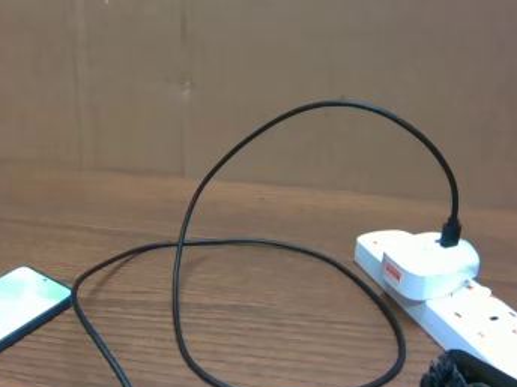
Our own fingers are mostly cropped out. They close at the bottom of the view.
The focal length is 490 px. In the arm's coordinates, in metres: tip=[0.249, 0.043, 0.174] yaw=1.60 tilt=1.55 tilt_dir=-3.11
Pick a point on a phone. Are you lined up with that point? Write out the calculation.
Phone: pixel (12, 306)
Spot straight below the gripper: below the picture
Offset right in the picture: about -0.152 m
Offset up in the picture: about 0.245 m
Picture right, in the arm's axes = (cos(yaw), sin(yaw)) = (cos(1.60), sin(1.60)) = (-0.029, 1.000)
Picture up, in the arm's axes = (-sin(yaw), cos(yaw)) = (-1.000, -0.029)
Move = offset right * picture right + offset up * picture up = -0.152 * (-0.029, 1.000) + 0.245 * (-1.000, -0.029) = (-0.241, -0.159) m
Goal = tip + move = (0.249, 0.043) + (-0.241, -0.159) = (0.008, -0.116) m
Distance to move = sqrt((-0.241)^2 + (-0.159)^2) = 0.289 m
Lined up (within 0.02 m)? 0.289 >= 0.02, so no
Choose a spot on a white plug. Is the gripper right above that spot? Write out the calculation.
White plug: pixel (426, 272)
Spot straight below the gripper: below the picture
Offset right in the picture: about 0.170 m
Offset up in the picture: about 0.235 m
Picture right, in the arm's axes = (cos(yaw), sin(yaw)) = (cos(1.60), sin(1.60)) = (-0.029, 1.000)
Picture up, in the arm's axes = (-sin(yaw), cos(yaw)) = (-1.000, -0.029)
Move = offset right * picture right + offset up * picture up = 0.170 * (-0.029, 1.000) + 0.235 * (-1.000, -0.029) = (-0.240, 0.163) m
Goal = tip + move = (0.249, 0.043) + (-0.240, 0.163) = (0.009, 0.206) m
Distance to move = sqrt((-0.240)^2 + 0.163^2) = 0.290 m
Lined up (within 0.02 m)? 0.290 >= 0.02, so no
